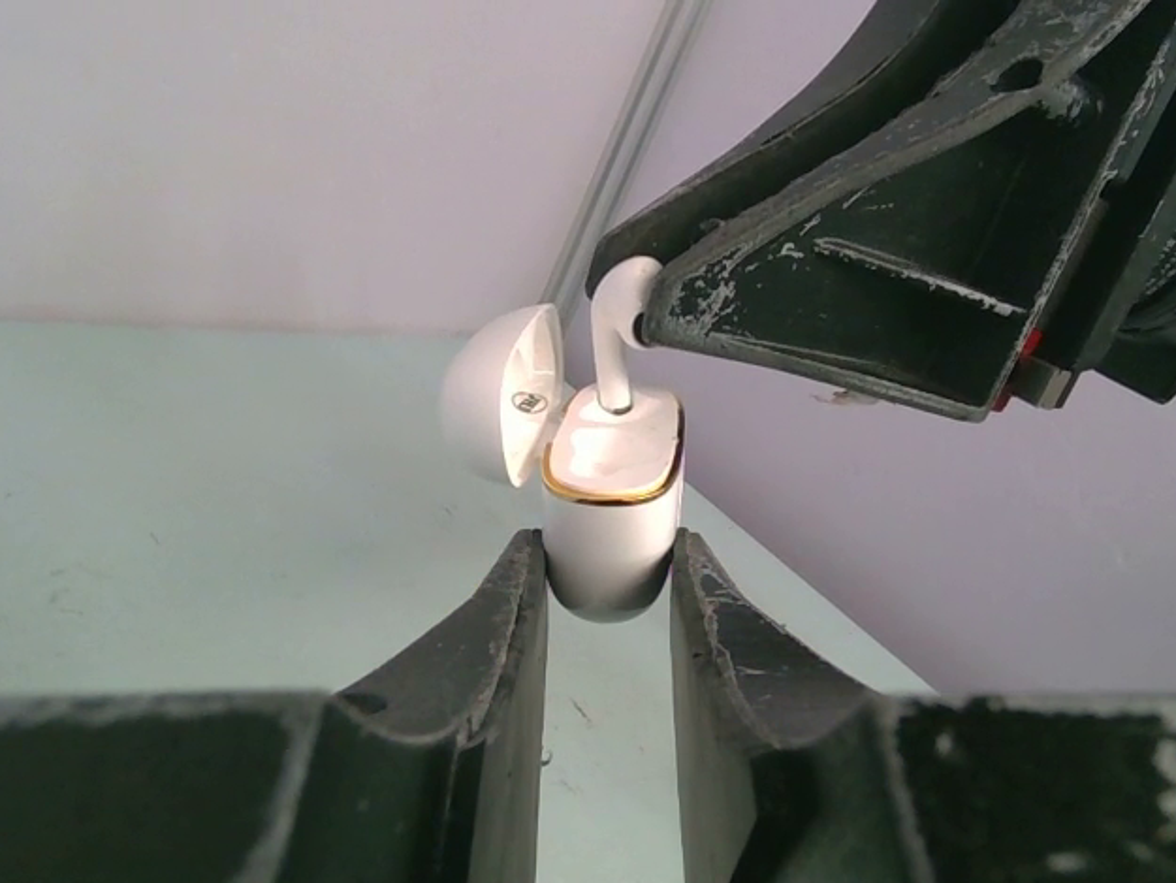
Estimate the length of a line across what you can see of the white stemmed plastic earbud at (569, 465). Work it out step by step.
Real size ≈ 5.3 cm
Endpoints: (544, 305), (594, 619)
Size in the image = √((594 − 544)² + (619 − 305)²) = 318 px
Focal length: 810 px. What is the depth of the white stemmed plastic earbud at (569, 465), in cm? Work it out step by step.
Distance from the camera = focal length × real size / size in the image = 810 × 5.3 / 318 = 13.5 cm
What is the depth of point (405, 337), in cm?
79.4
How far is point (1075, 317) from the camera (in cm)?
16.8
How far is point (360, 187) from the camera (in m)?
0.670
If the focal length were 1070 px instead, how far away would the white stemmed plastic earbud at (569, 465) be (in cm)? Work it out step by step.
Distance from the camera = focal length × real size / size in the image = 1070 × 5.3 / 318 = 17.8 cm
